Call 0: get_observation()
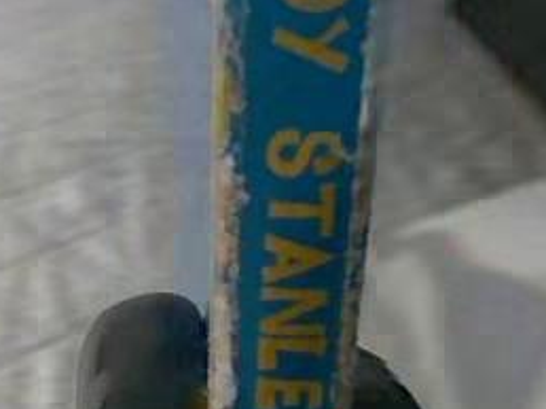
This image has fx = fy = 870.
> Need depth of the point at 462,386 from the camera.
~59.3 centimetres
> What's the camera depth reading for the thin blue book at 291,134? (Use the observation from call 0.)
~5.8 centimetres
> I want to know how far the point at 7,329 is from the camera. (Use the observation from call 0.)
~63.5 centimetres
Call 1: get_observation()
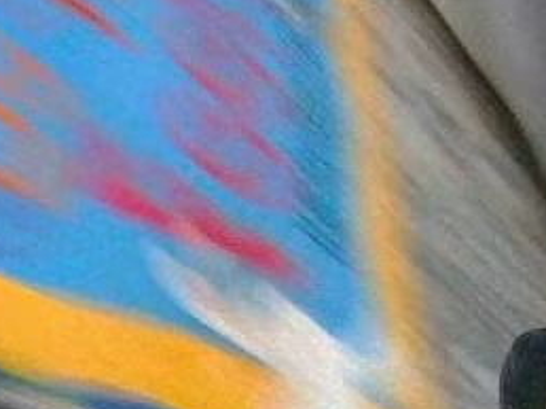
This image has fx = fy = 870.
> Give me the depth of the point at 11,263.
~12.3 centimetres
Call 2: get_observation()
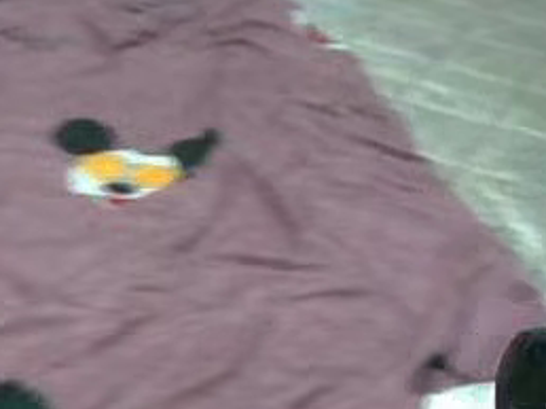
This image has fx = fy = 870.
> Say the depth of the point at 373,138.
~77.6 centimetres
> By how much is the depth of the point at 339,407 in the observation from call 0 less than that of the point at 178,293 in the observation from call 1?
8.0 centimetres
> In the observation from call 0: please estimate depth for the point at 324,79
~5.8 centimetres
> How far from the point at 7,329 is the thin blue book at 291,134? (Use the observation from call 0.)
~62.0 centimetres
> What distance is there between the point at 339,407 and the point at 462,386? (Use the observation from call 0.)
~55.9 centimetres
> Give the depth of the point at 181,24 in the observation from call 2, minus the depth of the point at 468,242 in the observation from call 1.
71.4 centimetres
